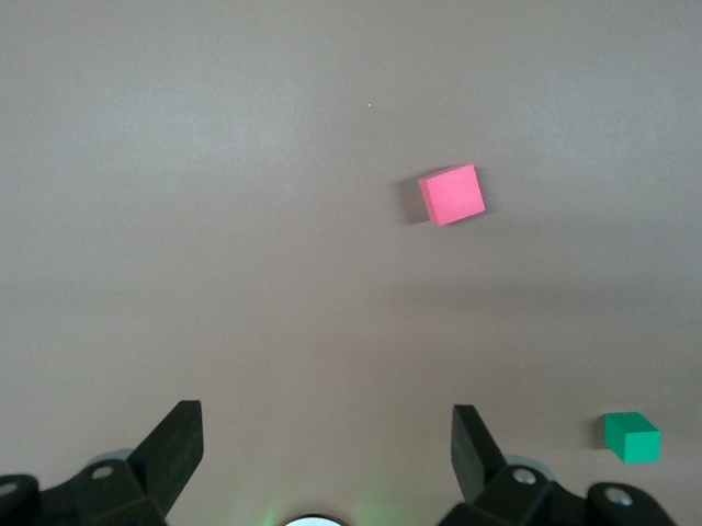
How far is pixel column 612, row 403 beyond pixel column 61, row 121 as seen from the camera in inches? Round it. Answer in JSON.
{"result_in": 4}
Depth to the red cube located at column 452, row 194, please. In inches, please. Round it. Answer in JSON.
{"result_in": 20}
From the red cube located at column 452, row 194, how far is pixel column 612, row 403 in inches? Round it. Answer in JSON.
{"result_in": 17}
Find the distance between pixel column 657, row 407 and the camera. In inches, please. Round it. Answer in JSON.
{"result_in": 25}
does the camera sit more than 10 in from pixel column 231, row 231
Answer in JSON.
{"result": true}
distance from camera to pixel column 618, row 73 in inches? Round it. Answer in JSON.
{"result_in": 21}
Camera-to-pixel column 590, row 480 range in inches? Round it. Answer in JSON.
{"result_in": 26}
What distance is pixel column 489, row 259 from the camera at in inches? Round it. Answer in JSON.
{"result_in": 23}
